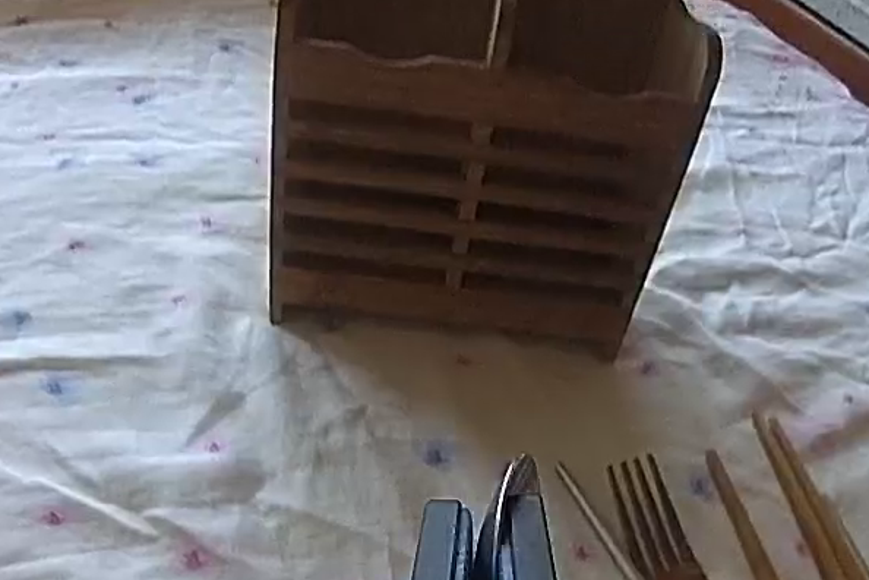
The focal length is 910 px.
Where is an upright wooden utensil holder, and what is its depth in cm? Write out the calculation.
Pixel: (483, 151)
Edge pixels: (273, 60), (706, 112)
Size in pixels = √((706 - 273)² + (112 - 60)²) = 436 px
Actual size ≈ 14.5 cm
Depth = focal length · actual size / size in pixels = 910 · 14.5 / 436 = 30.3 cm
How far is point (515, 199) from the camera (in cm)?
31.6
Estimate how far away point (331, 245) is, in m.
0.33
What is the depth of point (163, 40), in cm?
50.1
